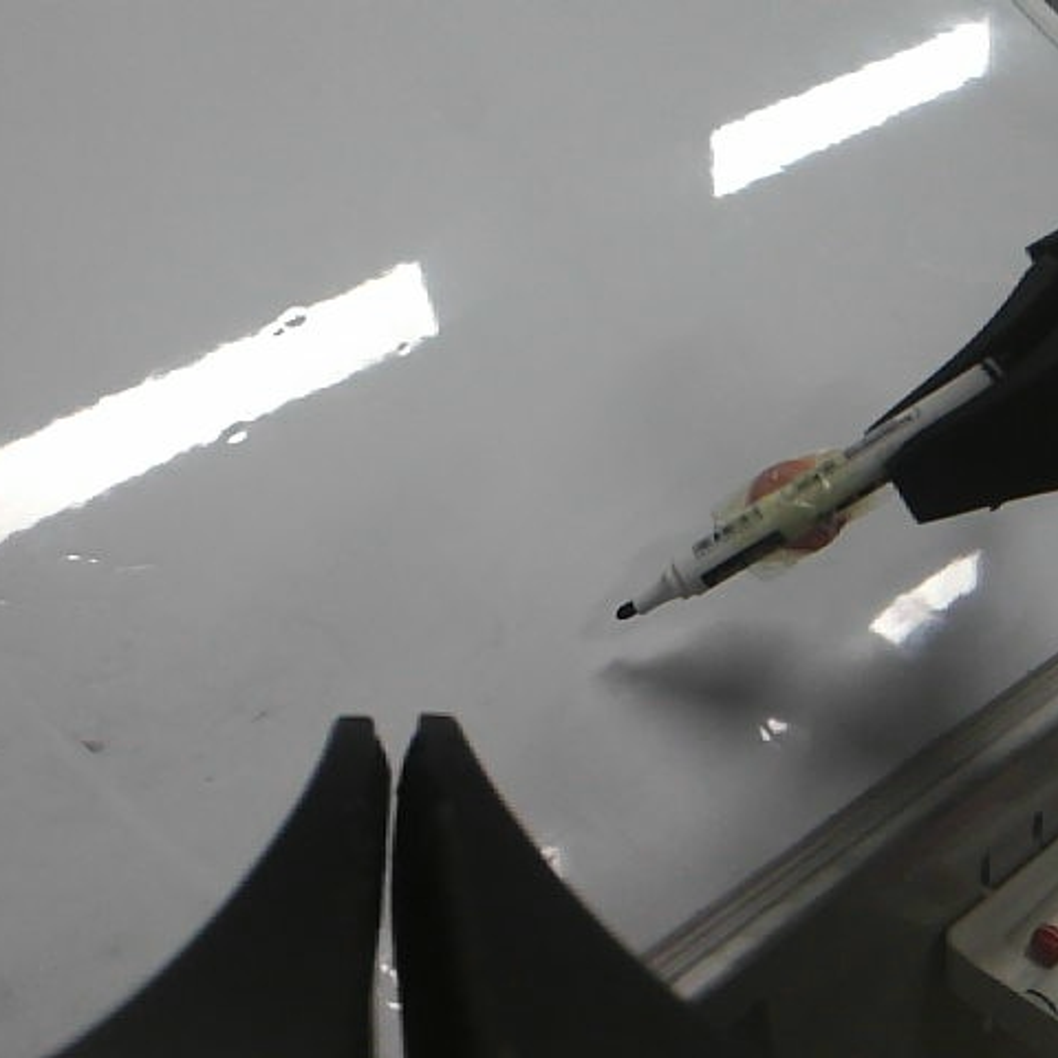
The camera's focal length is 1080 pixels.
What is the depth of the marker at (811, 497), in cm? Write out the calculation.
Actual size ≈ 1.6 cm
Edge pixels: (798, 476), (828, 525)
Size in the image = √((828 - 798)² + (525 - 476)²) = 57 px
Depth = focal length × actual size / size in the image = 1080 × 1.6 / 57 = 30.3 cm
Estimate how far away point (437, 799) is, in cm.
9.2
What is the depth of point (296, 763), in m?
0.331
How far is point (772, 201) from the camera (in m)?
0.473
